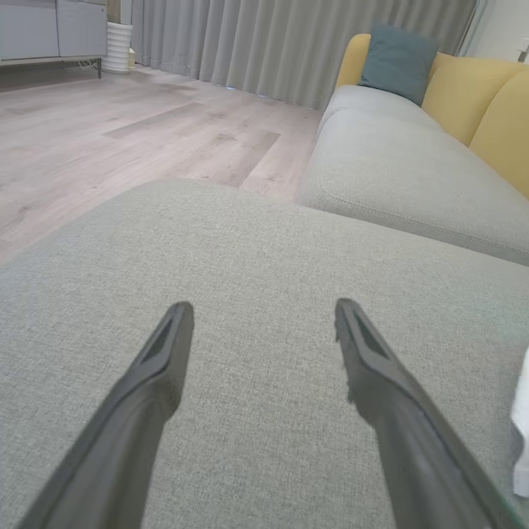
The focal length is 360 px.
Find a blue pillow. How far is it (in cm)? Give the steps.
Pixel: (400, 56)
Edges: (367, 54), (429, 72)
Size in the image = √((429 - 367)² + (72 - 54)²) = 65 px
True size ≈ 43.8 cm
Depth = focal length · true size / size in the image = 360 · 43.8 / 65 = 242.6 cm
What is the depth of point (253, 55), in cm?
343.9
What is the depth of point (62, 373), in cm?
22.2
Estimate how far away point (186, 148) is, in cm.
178.7
